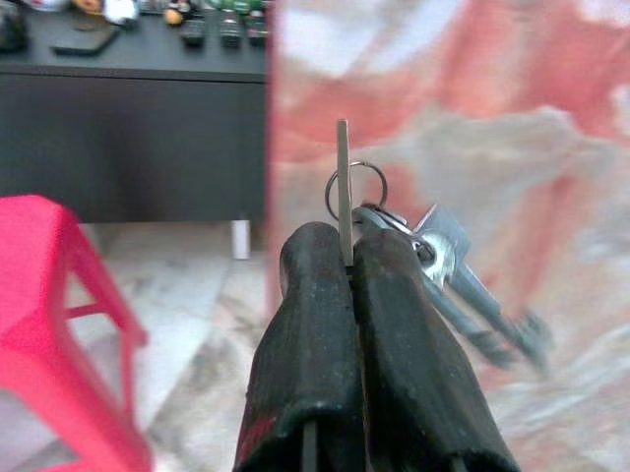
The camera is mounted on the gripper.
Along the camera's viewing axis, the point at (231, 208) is 90.5 centimetres out.
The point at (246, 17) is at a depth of 91.8 centimetres.
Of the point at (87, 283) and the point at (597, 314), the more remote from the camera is the point at (87, 283).
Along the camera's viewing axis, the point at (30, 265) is 52.1 centimetres out.
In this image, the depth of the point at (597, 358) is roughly 29.0 centimetres.
